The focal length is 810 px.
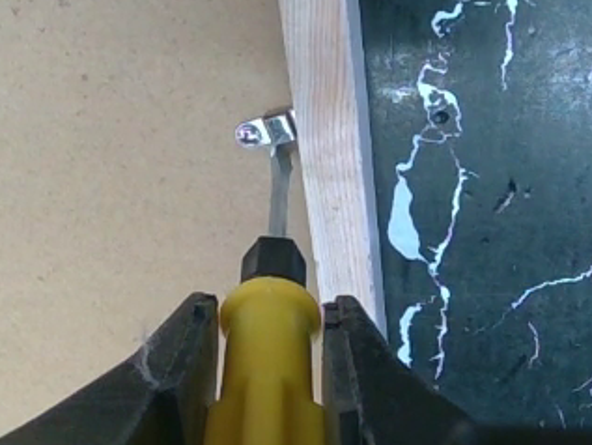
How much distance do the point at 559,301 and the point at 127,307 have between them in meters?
0.13

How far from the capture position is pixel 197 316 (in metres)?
0.13

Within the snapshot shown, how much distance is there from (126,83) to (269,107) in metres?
0.04

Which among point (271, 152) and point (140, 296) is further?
point (140, 296)

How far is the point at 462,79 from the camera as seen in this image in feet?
0.67

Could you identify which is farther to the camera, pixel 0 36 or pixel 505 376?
pixel 505 376

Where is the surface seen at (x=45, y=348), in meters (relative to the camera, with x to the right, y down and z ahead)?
(-0.080, 0.040, 0.262)

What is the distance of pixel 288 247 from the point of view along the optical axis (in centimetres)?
15.9

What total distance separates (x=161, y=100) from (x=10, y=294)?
8.7 cm

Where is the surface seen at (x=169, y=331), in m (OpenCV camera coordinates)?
(-0.019, 0.016, 0.123)

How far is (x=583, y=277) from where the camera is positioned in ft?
0.74

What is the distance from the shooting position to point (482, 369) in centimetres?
25.0

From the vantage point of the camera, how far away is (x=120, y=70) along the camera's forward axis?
207 mm

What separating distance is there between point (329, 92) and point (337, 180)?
2.4 cm

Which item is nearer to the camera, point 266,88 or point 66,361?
point 266,88

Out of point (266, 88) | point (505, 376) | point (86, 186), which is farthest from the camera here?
point (505, 376)

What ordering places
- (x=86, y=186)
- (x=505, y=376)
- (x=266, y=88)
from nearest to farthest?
(x=266, y=88), (x=86, y=186), (x=505, y=376)

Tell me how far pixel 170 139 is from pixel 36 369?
0.10 metres

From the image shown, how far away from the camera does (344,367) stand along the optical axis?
0.11m

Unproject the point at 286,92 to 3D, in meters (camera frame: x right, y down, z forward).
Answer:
(-0.002, -0.033, 0.203)

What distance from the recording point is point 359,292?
0.746 ft

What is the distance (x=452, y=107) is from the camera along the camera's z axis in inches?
8.16
